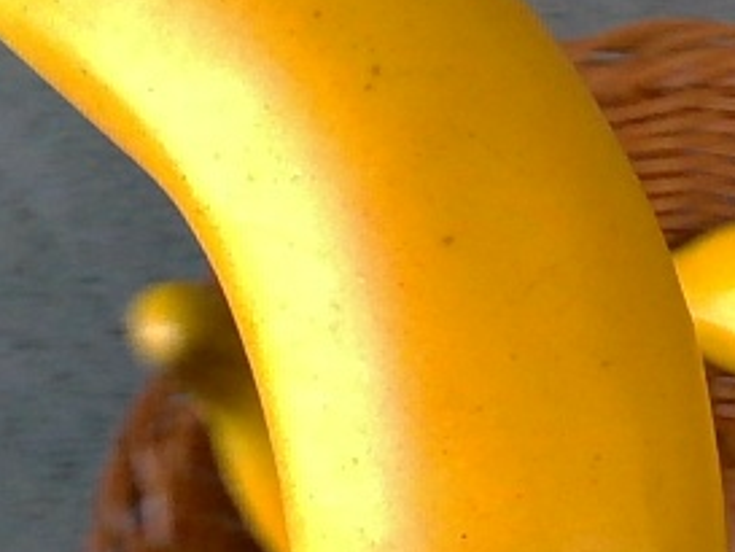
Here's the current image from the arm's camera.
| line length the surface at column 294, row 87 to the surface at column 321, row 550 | 0.037 meters. |
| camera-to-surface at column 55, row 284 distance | 0.306 meters. |
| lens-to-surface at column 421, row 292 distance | 0.082 meters. |
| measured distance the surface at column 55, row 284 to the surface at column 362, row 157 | 0.239 meters. |
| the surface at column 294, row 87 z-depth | 0.087 meters. |
